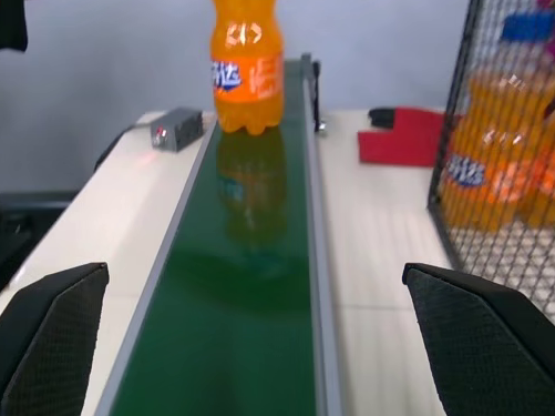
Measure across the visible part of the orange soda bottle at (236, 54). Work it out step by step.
Actual size ≈ 6.3 cm
Endpoints: (210, 55), (282, 53)
Size in the image = √((282 − 210)² + (55 − 53)²) = 72 px
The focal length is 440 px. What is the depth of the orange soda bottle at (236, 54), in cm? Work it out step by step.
Distance from the camera = focal length × actual size ÷ size in the image = 440 × 6.3 ÷ 72 = 38.5 cm
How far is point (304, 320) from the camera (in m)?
0.20
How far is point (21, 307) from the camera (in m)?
0.07
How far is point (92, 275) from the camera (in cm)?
9.3
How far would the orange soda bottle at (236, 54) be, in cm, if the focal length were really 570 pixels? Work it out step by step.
Distance from the camera = focal length × actual size ÷ size in the image = 570 × 6.3 ÷ 72 = 49.9 cm
